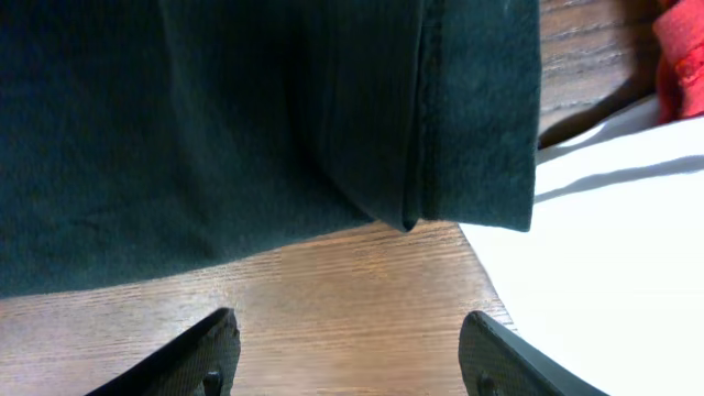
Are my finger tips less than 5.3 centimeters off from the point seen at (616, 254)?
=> no
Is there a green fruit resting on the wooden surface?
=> No, there is no green fruit in view.
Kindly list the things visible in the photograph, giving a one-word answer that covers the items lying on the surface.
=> Fabrics
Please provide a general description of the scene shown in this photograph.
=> A large piece of dark fabric with a folded section lies on a wooden surface with visible grain. A white item lies at the right, and part of a red item is visible in the upper right corner. Two dark gripper fingers extend into view from the bottom edge.
